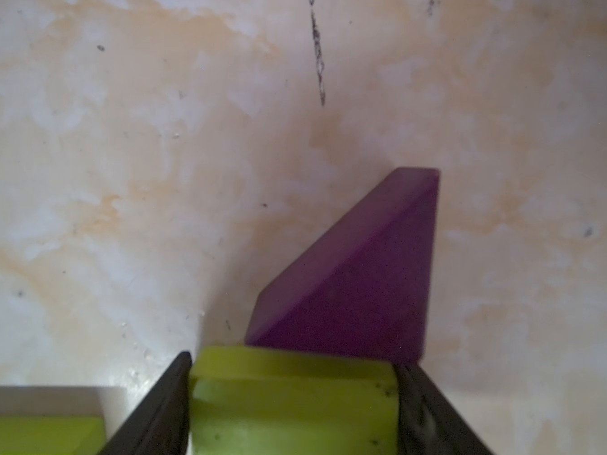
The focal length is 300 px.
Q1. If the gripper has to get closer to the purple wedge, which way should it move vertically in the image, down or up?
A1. up

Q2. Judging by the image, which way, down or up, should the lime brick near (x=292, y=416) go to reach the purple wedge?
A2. up

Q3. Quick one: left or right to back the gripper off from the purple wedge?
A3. left

